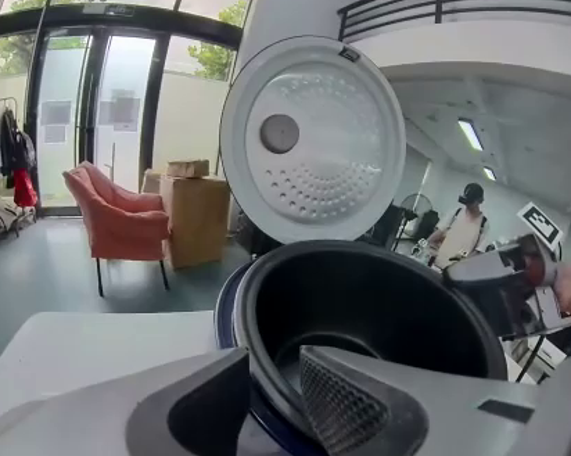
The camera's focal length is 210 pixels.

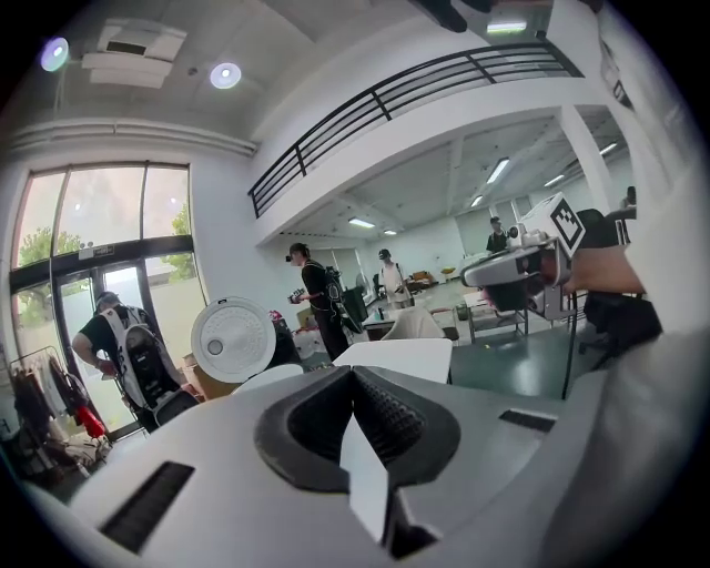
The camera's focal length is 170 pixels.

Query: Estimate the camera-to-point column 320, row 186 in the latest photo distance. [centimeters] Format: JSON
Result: {"value_cm": 275.4}
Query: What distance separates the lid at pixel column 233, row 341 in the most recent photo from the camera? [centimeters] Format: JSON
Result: {"value_cm": 48.9}
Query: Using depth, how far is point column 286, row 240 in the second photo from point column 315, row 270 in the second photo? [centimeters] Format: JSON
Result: {"value_cm": 303.0}
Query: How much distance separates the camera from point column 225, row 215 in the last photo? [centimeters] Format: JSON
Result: {"value_cm": 308.0}
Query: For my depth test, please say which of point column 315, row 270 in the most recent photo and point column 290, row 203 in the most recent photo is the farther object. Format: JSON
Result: {"value": "point column 290, row 203 in the most recent photo"}
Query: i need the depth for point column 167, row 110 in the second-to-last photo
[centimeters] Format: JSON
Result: {"value_cm": 241.8}
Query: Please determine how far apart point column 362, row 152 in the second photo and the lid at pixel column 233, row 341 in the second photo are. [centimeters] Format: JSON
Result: {"value_cm": 303.4}
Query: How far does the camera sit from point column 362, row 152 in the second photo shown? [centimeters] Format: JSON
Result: {"value_cm": 227.7}
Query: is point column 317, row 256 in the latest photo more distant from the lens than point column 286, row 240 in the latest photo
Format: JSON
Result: {"value": true}
